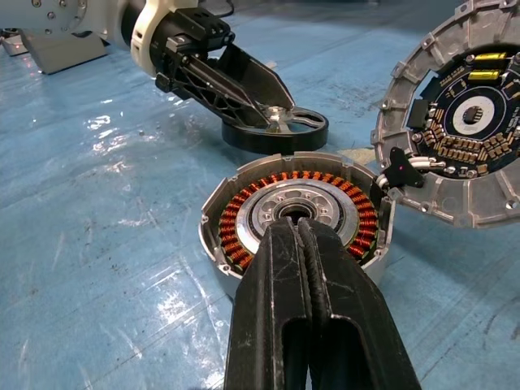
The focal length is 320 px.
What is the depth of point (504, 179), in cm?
11.0
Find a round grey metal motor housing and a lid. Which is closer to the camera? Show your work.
Round grey metal motor housing: at (313, 162), depth: about 18.2 cm
Lid: at (453, 133), depth: about 13.6 cm
Depths: 13.6 < 18.2
Closer to the camera: lid
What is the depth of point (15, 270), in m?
0.194
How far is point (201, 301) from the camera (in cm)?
15.9
